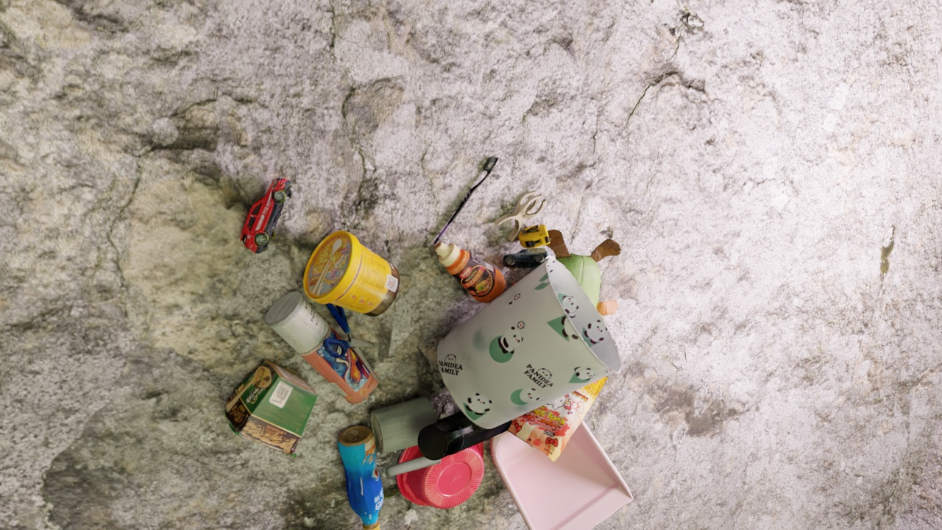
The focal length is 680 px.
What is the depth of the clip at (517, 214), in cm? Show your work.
Edges: (508, 235), (544, 201)
Actual size across the line of sight ≈ 9.1 cm
Size in the image = sqrt((544 - 508)^2 + (235 - 201)^2) = 50 px
Distance from the camera = focal length * actual size / size in the image = 680 * 9.1 / 50 = 123.8 cm
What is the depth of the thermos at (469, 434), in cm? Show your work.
Edges: (423, 456), (510, 420)
Actual size across the line of sight ≈ 17.0 cm
Size in the image = sqrt((510 - 423)^2 + (456 - 420)^2) = 94 px
Distance from the camera = focal length * actual size / size in the image = 680 * 17.0 / 94 = 123.0 cm
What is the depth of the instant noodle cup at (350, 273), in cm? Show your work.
Edges: (312, 251), (386, 309)
Actual size across the line of sight ≈ 15.0 cm
Size in the image = sqrt((386 - 312)^2 + (309 - 251)^2) = 94 px
Distance from the camera = focal length * actual size / size in the image = 680 * 15.0 / 94 = 108.5 cm
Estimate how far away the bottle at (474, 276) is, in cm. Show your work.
Edges: (439, 242), (495, 298)
Actual size across the line of sight ≈ 14.2 cm
Size in the image = sqrt((495 - 439)^2 + (298 - 242)^2) = 79 px
Distance from the camera = focal length * actual size / size in the image = 680 * 14.2 / 79 = 122.2 cm
